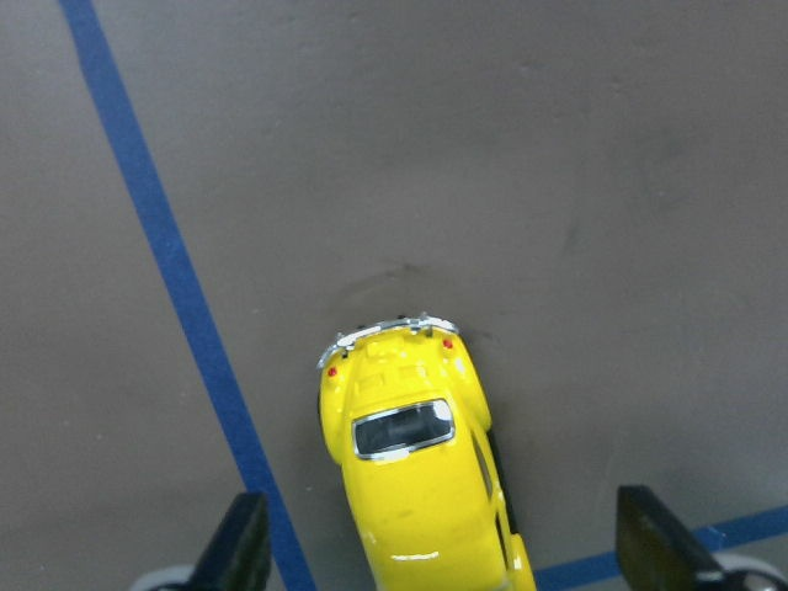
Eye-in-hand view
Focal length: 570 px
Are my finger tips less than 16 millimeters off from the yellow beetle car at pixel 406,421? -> No
